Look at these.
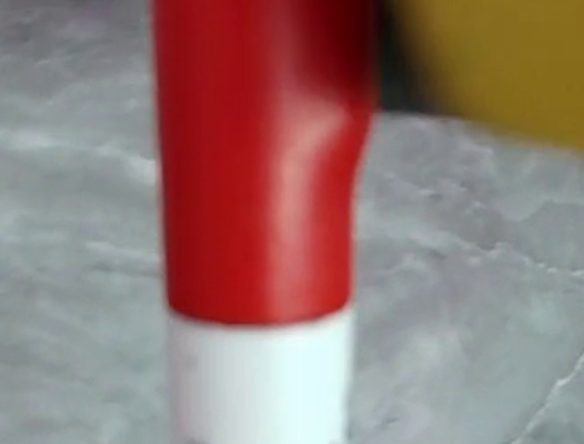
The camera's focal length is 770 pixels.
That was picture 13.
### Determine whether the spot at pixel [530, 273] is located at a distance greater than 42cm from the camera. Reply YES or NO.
NO

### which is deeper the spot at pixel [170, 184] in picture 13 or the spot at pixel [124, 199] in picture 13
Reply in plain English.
Measured from the camera, the farther of the spot at pixel [170, 184] in picture 13 and the spot at pixel [124, 199] in picture 13 is the spot at pixel [124, 199] in picture 13.

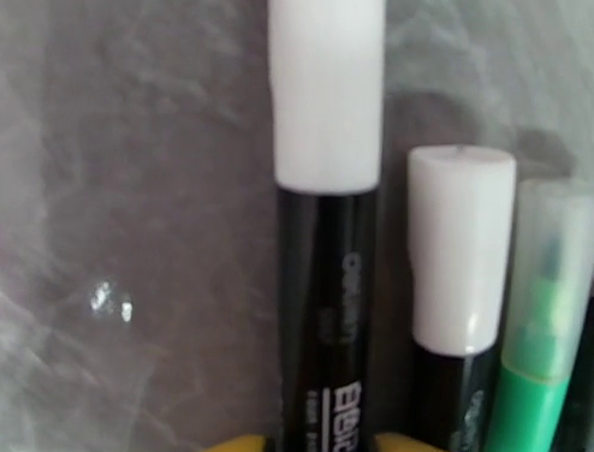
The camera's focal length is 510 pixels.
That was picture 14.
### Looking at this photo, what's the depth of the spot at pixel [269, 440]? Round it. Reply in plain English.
The spot at pixel [269, 440] has a depth from the camera of 9cm.

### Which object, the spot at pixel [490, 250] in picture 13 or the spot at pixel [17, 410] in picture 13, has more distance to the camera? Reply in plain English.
Of the pair the spot at pixel [490, 250] in picture 13 and the spot at pixel [17, 410] in picture 13, the one farther out is the spot at pixel [490, 250] in picture 13.

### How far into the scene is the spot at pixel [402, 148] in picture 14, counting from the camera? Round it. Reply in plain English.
The distance between the lens and the spot at pixel [402, 148] in picture 14 is 8cm.

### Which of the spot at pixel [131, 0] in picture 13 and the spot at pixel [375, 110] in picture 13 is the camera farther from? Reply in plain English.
Between the spot at pixel [131, 0] in picture 13 and the spot at pixel [375, 110] in picture 13, the more distant from the lens is the spot at pixel [131, 0] in picture 13.

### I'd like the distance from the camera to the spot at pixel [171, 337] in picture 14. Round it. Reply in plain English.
The camera sees the spot at pixel [171, 337] in picture 14 at a depth of 9cm.

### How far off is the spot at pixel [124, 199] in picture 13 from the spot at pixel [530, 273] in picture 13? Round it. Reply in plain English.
The distance separating the spot at pixel [530, 273] in picture 13 and the spot at pixel [124, 199] in picture 13 is roughly 18cm.

